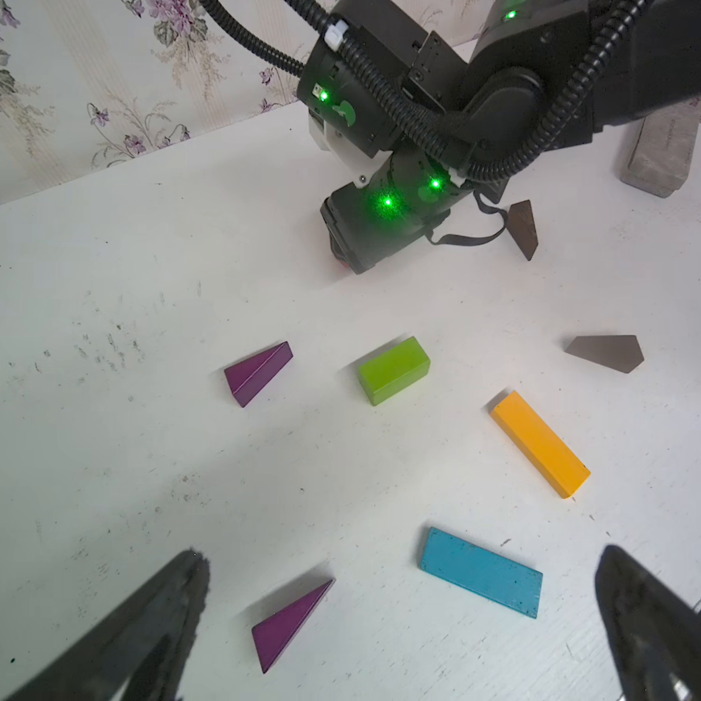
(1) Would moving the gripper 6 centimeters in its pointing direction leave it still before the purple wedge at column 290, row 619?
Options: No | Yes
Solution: Yes
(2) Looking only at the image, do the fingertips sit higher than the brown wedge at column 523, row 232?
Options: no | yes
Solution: no
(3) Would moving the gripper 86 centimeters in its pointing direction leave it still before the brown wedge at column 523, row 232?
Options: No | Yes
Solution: No
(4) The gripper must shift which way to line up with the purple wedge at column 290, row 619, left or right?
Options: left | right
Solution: left
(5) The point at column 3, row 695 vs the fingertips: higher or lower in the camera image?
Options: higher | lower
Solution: lower
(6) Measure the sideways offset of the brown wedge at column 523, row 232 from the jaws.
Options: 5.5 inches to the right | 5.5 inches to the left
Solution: 5.5 inches to the right
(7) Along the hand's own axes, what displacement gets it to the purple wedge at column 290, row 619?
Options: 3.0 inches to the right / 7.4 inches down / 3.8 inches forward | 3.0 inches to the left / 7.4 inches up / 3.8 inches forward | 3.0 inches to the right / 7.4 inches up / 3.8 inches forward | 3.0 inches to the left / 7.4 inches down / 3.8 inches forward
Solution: 3.0 inches to the left / 7.4 inches down / 3.8 inches forward
